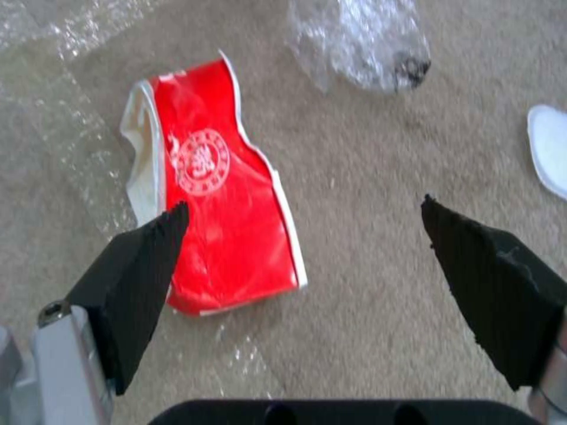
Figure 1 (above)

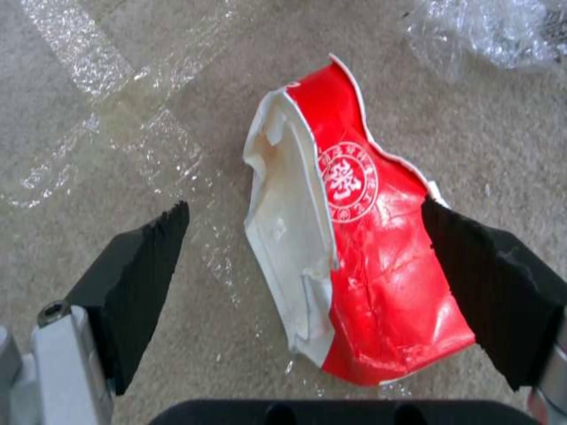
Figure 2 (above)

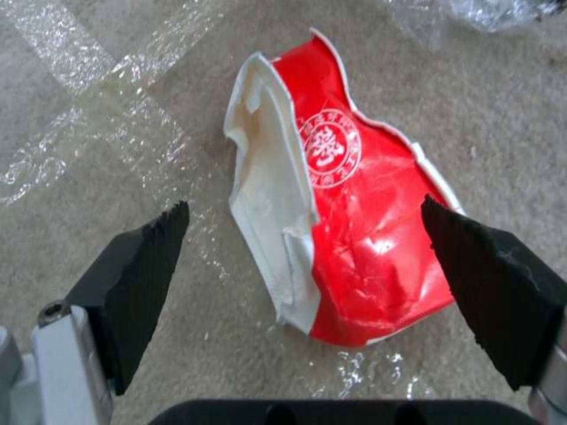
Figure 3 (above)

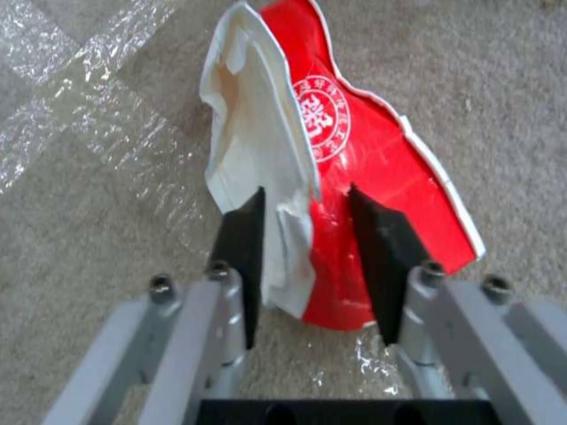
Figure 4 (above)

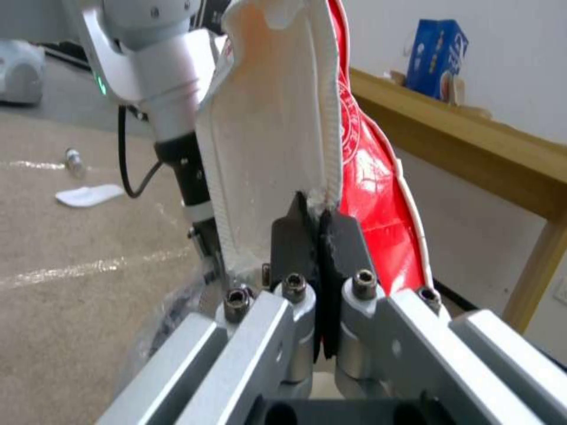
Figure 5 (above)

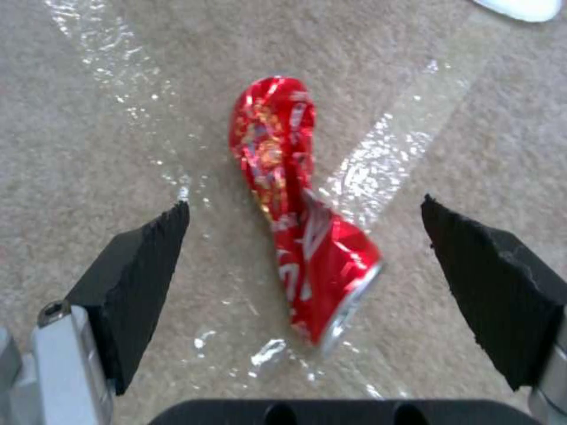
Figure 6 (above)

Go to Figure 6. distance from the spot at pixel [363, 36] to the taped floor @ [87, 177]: 26.0 centimeters.
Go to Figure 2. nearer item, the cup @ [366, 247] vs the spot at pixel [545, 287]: The spot at pixel [545, 287].
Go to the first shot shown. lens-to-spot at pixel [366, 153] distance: 26.9 centimeters.
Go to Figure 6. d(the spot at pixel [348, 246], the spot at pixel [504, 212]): 18.6 centimeters.
